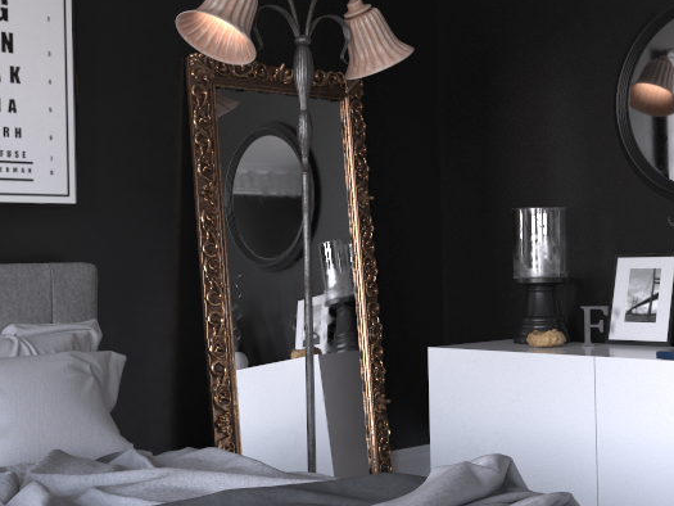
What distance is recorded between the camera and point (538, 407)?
4646 mm

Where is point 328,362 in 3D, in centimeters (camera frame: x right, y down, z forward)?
(-4, 51, 525)

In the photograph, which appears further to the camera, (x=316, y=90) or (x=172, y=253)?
(x=316, y=90)

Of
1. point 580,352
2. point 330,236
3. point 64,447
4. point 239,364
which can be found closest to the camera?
point 64,447

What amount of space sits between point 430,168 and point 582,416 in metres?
1.87

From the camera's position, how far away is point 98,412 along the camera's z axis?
3.82 metres

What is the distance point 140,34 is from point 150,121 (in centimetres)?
36

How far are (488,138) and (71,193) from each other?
2177 mm

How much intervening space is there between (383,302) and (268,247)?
2.73 ft

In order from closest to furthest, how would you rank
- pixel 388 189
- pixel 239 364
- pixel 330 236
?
pixel 239 364, pixel 330 236, pixel 388 189

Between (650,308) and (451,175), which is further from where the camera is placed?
(451,175)

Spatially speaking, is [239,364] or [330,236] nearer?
[239,364]

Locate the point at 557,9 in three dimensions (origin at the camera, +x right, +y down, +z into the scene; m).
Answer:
(1.05, -1.16, 5.36)

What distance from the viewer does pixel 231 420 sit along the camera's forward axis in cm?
487

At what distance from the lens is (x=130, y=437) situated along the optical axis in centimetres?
475

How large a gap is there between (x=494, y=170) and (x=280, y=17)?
1.31 meters

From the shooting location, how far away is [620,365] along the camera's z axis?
433 cm

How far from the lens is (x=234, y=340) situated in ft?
16.2

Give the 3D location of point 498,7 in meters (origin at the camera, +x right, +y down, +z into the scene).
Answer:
(0.81, -1.23, 5.65)

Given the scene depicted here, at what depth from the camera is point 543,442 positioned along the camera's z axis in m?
4.63

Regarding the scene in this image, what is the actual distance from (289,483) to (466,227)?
3072mm

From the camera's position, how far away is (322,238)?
532 centimetres

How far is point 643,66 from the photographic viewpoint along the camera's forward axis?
195 inches
